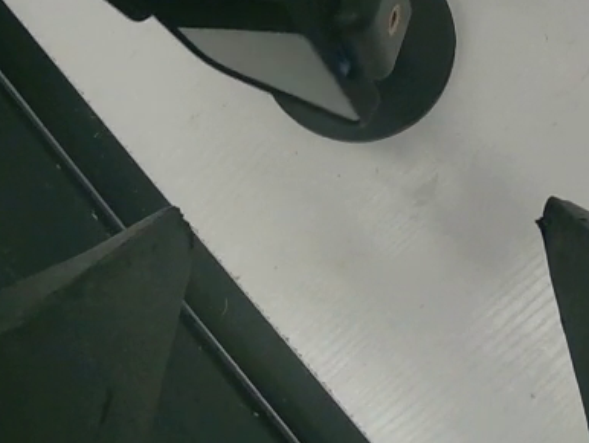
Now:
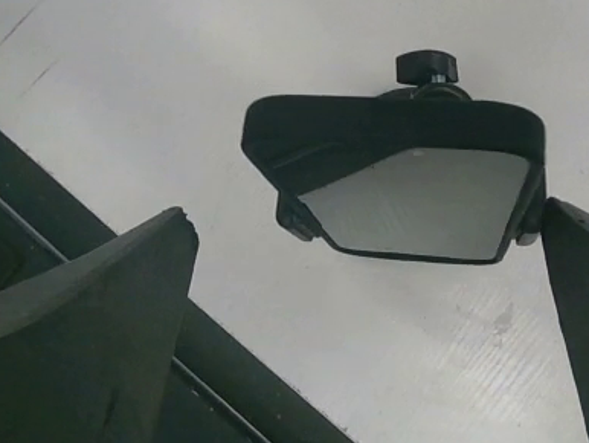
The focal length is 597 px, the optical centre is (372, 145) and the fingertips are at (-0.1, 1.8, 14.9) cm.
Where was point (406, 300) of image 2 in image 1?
[323, 154]
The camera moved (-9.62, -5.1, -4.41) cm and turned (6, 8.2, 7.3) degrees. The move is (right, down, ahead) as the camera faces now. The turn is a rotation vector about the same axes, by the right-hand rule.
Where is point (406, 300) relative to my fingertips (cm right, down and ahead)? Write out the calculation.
Match in image 1: (323, 154)
Lens distortion: small
Corrected for the turn = (323, 154) rotated by (-6, -8.2, -7.3) degrees = (240, 230)
Disparity in x = 240 − 406 = -166 px
Pixels from centre = 240 − 372 = -132 px
Depth = (focal length × move right − pixels from centre × move ahead) / disparity = (597 × (-9.62) − (-132) × (-4.41)) / (-166) = (-5743.14 − 582.12) / (-166) = -6325.26 / (-166) = 38.1 cm
Right of the camera = (x − centre x) × depth / focal length = (406 − 372) × 38.1 / 597 = 2.2 cm
Down from the camera = (y − centre y) × depth / focal length = (300 − 145) × 38.1 / 597 = 9.9 cm
Offset = (right, down, depth) − fingertips = (2.2, 9.9, 38.1) − (-0.1, 1.8, 14.9) = (2.3, 8.1, 23.2) cm
If I closed now, would that point be between the fingertips? no
